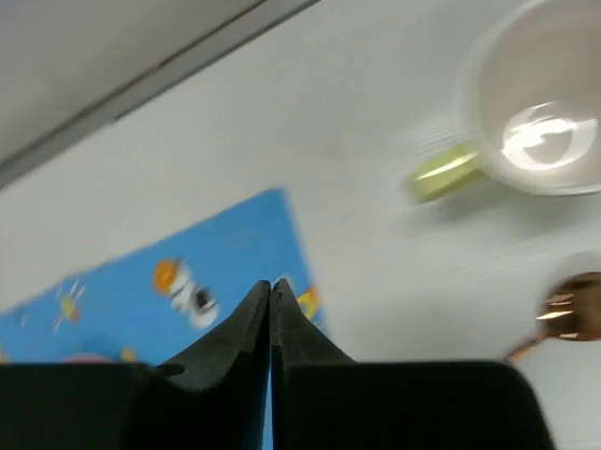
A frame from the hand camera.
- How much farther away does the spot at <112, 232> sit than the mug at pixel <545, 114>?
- The front-to-back separation from the mug at pixel <545, 114> back to the spot at <112, 232> is 15.9 cm.
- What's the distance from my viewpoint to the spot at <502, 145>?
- Along the camera's viewing axis, the spot at <502, 145> is 28.9 cm out.
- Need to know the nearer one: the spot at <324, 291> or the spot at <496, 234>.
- Measured from the camera, the closer of the spot at <324, 291> and the spot at <496, 234> is the spot at <496, 234>.
